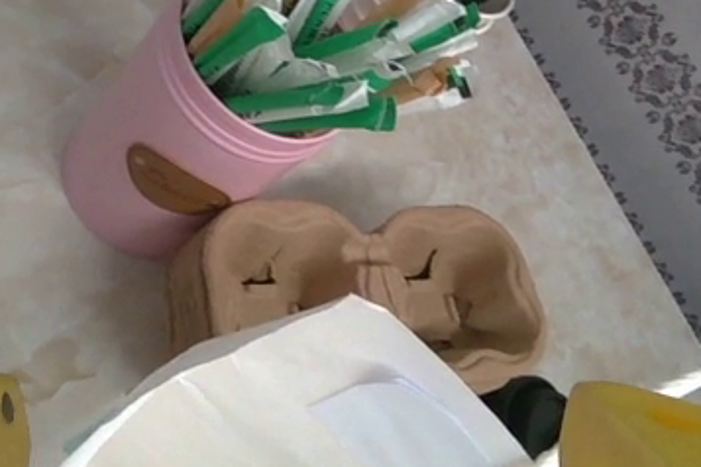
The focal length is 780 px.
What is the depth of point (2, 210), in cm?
42.3
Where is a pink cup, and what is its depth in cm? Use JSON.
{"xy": [156, 157], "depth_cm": 37.8}
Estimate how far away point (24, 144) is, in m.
0.45
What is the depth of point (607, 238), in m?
0.73
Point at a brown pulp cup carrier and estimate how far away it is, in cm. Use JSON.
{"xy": [440, 265], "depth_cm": 48.7}
